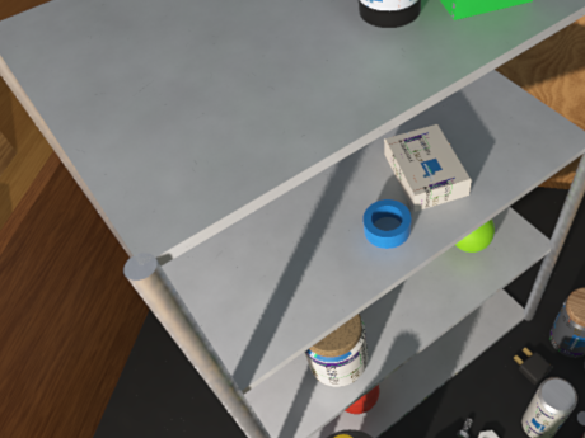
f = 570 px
(1) How far into the scene is the point at (525,47), counting from the camera?
Solution: 41.4 cm
(2) What's the distance from my viewpoint to the point at (371,192)?
Solution: 61.5 cm
(3) Now determine: the point at (33,137) or the point at (307,220), which is farther from the camera?
Solution: the point at (33,137)
(4) what is distance of the point at (533,216) to the camera
Solution: 107.2 cm
(5) What's the range from the camera to the point at (181,371)?
Solution: 99.6 cm
(6) What distance separates the point at (506,300) from the camera?
Solution: 96.3 cm
(7) If you stretched a string from the point at (371,192) straight to the point at (506,300), how long would it be?
Solution: 48.6 cm
